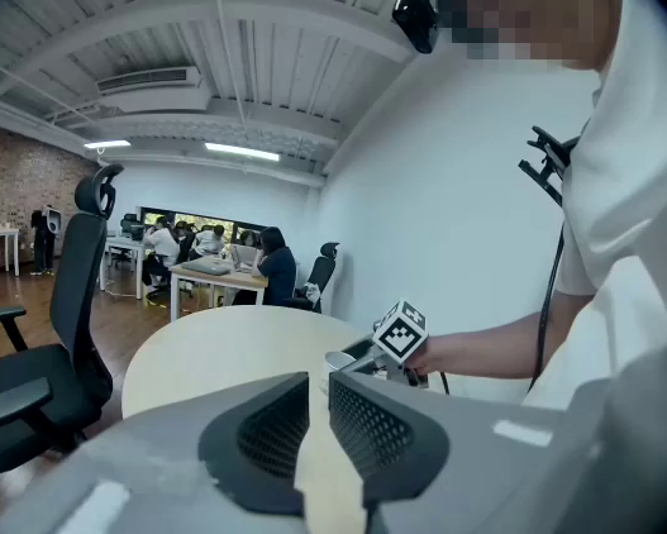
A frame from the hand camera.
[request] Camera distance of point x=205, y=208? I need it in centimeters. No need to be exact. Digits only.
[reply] 305
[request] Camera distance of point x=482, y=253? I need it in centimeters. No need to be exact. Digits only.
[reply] 62
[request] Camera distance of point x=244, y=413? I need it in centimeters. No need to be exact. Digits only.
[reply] 6
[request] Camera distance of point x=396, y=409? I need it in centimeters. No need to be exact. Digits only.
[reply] 6
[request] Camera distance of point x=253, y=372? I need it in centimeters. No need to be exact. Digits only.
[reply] 45
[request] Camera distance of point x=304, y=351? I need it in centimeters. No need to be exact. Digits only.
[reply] 63
